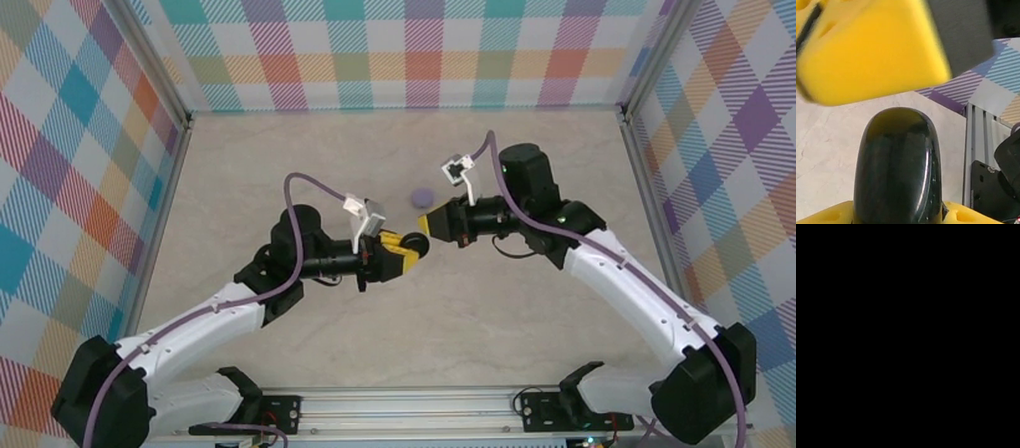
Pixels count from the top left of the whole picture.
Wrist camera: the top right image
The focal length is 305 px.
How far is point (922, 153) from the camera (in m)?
0.067
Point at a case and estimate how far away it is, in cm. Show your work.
Pixel: (898, 184)
Edge pixels: (854, 196), (942, 203)
Span in the image = sqrt((942 - 854)^2 + (203 - 196)^2) = 88 px
Real span ≈ 1.9 cm
Depth = focal length * real span / span in the image = 305 * 1.9 / 88 = 6.6 cm
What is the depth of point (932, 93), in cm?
75.2
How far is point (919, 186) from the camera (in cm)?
6.2
